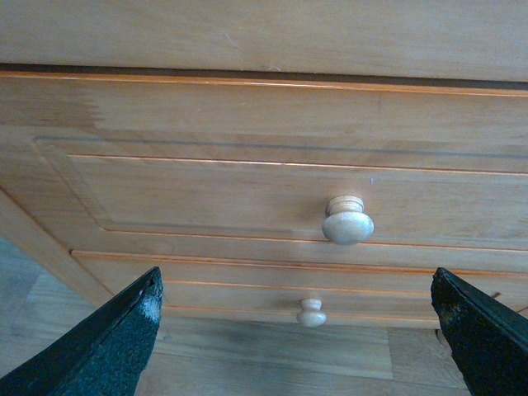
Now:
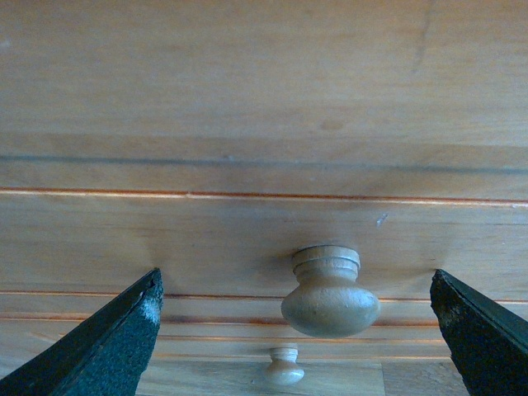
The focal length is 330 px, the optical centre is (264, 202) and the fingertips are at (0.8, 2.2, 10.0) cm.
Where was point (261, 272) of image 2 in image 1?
[310, 213]
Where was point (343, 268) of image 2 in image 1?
[354, 206]
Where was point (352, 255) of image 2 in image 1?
[359, 201]
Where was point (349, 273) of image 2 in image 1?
[357, 209]
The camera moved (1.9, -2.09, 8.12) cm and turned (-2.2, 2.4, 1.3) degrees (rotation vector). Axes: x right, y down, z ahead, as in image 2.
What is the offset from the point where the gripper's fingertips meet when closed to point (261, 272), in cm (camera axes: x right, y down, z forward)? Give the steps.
Match in image 1: (310, 213)
Lens distortion: small
Without the rotation = (310, 213) rotated by (2.2, -2.4, -1.3) degrees = (296, 199)
Disparity in y = 199 − 272 = -73 px
Pixels from centre = 199 − 202 = -3 px
Depth = (focal length × move down − pixels from centre × move ahead) ÷ disparity = (330 × (-2.09) − (-3) × 8.12) ÷ (-73) = (-689.7 − (-24.36)) ÷ (-73) = -665.34 ÷ (-73) = 9.1 cm
Right of the camera = (x − centre x) × depth ÷ focal length = (261 − 264) × 9.1 ÷ 330 = -0.1 cm
Down from the camera = (y − centre y) × depth ÷ focal length = (272 − 202) × 9.1 ÷ 330 = 1.9 cm
Offset = (right, down, depth) − fingertips = (-0.1, 1.9, 9.1) − (0.8, 2.2, 10.0) = (-0.9, -0.3, -0.9) cm
Between the fingers? yes
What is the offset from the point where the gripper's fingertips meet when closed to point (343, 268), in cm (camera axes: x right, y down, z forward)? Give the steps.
Match in image 1: (354, 206)
Lens distortion: small
Without the rotation = (354, 206) rotated by (2.2, -2.4, -1.3) degrees = (339, 191)
Disparity in y = 191 − 268 = -77 px
Pixels from centre = 191 − 202 = -11 px
Depth = (focal length × move down − pixels from centre × move ahead) ÷ disparity = (330 × (-2.09) − (-11) × 8.12) ÷ (-77) = (-689.7 − (-89.32)) ÷ (-77) = -600.38 ÷ (-77) = 7.8 cm
Right of the camera = (x − centre x) × depth ÷ focal length = (343 − 264) × 7.8 ÷ 330 = 1.9 cm
Down from the camera = (y − centre y) × depth ÷ focal length = (268 − 202) × 7.8 ÷ 330 = 1.6 cm
Offset = (right, down, depth) − fingertips = (1.9, 1.6, 7.8) − (0.8, 2.2, 10.0) = (1.1, -0.6, -2.2) cm
Between the fingers? maybe
